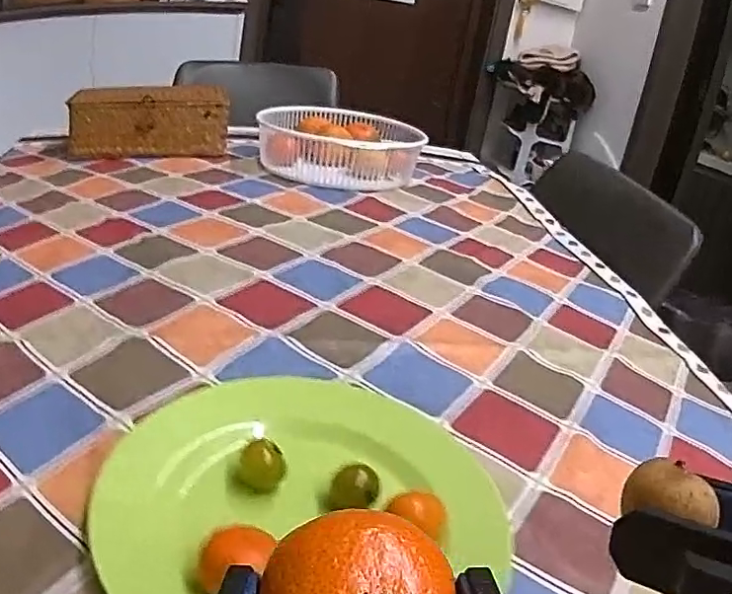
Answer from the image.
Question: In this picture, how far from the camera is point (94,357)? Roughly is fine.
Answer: 16 in

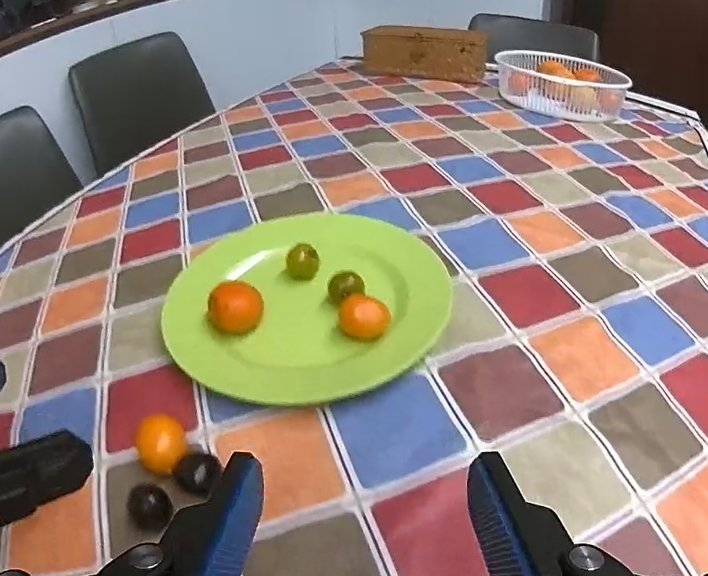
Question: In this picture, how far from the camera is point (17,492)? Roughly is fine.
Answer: 4 in

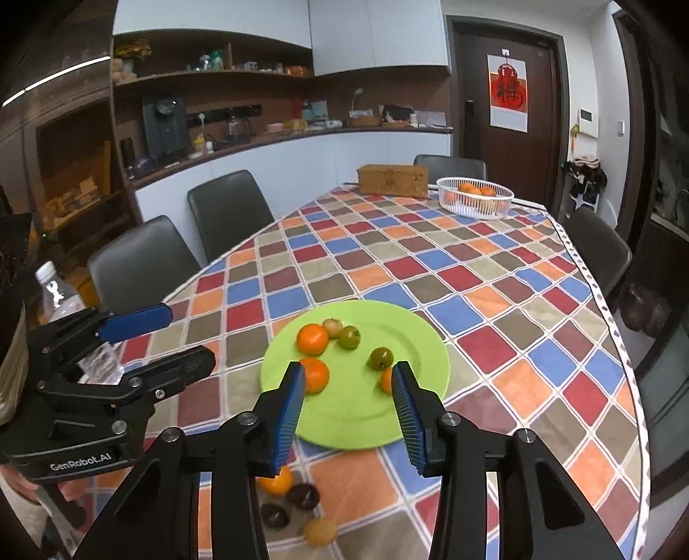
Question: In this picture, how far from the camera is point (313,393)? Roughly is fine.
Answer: 11 in

